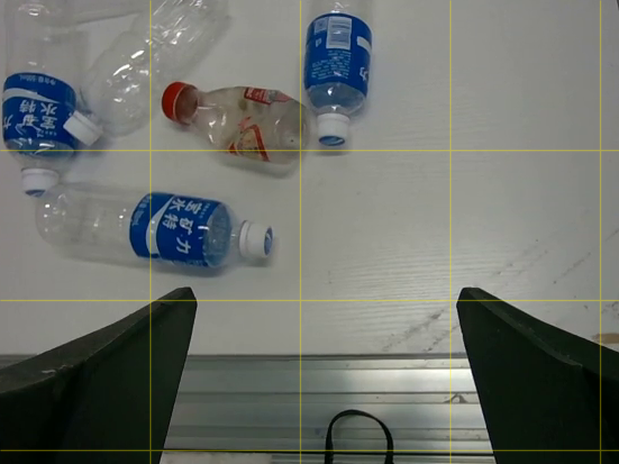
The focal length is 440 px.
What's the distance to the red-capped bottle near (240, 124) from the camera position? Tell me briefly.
It's 411mm away.
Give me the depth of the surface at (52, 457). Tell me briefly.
That's 77mm.
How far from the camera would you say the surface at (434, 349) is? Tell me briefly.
Roughly 370mm from the viewpoint.
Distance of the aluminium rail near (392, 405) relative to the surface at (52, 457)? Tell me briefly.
Somewhere around 325mm.
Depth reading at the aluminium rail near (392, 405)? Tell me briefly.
The camera is 363mm from the aluminium rail near (392, 405).
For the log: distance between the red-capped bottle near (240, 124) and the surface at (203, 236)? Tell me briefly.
116mm or so.
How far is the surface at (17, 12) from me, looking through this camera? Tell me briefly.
It's roughly 450mm from the lens.
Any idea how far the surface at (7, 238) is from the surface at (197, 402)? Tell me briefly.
Close to 269mm.
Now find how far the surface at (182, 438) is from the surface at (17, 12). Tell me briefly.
Roughly 443mm in a straight line.
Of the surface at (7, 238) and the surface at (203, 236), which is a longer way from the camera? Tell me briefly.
The surface at (7, 238), I'd say.
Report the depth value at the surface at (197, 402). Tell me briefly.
Around 393mm.
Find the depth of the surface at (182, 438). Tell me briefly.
Somewhere near 387mm.
